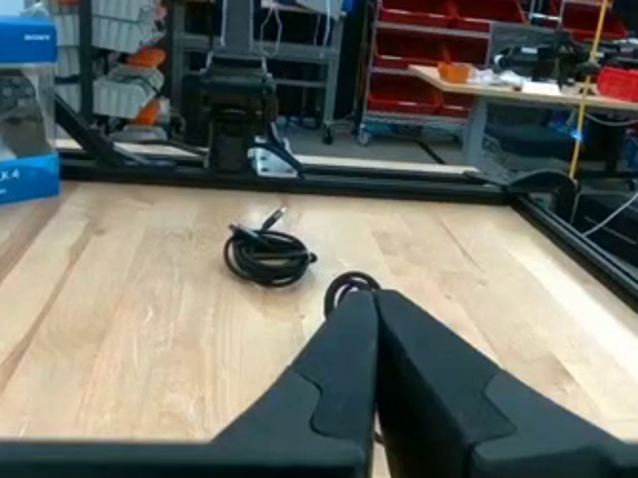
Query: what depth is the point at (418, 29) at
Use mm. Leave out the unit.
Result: 3982
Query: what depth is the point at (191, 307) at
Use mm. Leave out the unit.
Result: 470
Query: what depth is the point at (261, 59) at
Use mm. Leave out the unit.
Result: 725
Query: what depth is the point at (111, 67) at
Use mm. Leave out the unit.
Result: 2745
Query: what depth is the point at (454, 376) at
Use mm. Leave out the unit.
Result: 73
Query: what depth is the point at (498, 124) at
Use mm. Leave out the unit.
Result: 3273
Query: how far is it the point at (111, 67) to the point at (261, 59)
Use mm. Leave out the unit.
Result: 2275
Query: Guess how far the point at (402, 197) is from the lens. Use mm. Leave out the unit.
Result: 766
